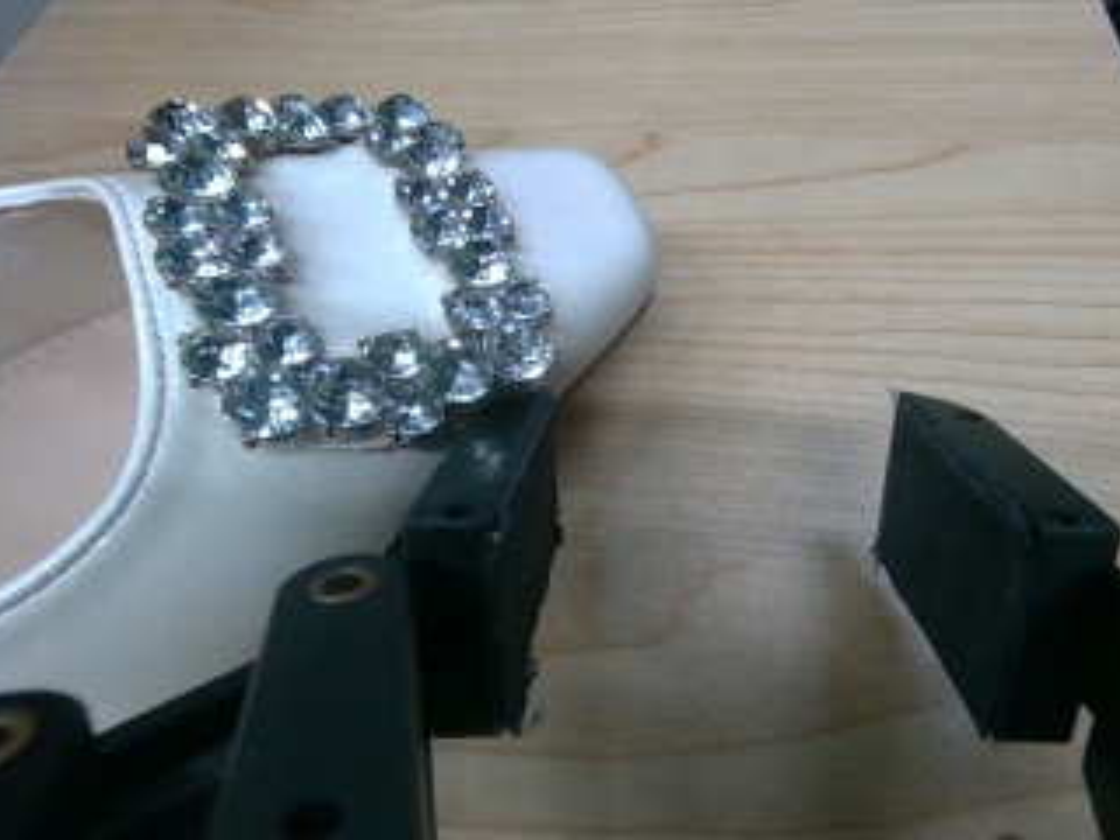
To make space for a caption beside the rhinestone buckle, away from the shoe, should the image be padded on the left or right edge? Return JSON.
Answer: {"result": "right"}
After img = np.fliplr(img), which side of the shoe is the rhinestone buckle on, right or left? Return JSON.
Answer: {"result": "left"}
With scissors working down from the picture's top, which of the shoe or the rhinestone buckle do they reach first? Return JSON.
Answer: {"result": "the rhinestone buckle"}
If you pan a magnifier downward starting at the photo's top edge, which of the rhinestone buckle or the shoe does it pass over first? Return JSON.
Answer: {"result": "the rhinestone buckle"}
